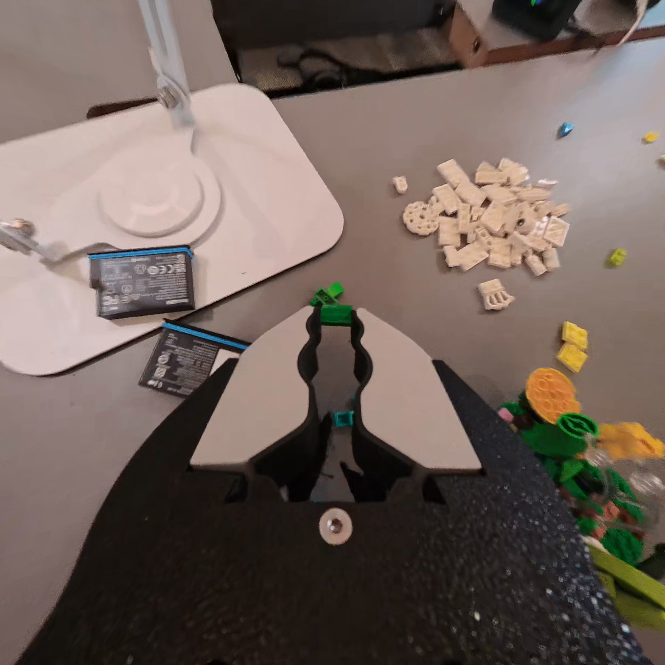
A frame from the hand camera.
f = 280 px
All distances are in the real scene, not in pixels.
Determine the distance from pixel x=577, y=442 to pixel x=243, y=328.
186 mm.
Determine whether pixel x=243, y=328 is positioned at a distance of less than 300 mm from the camera.
Yes.
I need to know which of pixel x=577, y=442 and pixel x=118, y=641 is farther from the camera.
Pixel x=577, y=442.
Find the distance between pixel x=35, y=450 and the camera.
149 mm.
Which is the more faraway one, pixel x=509, y=615 or pixel x=297, y=9?
Pixel x=297, y=9.
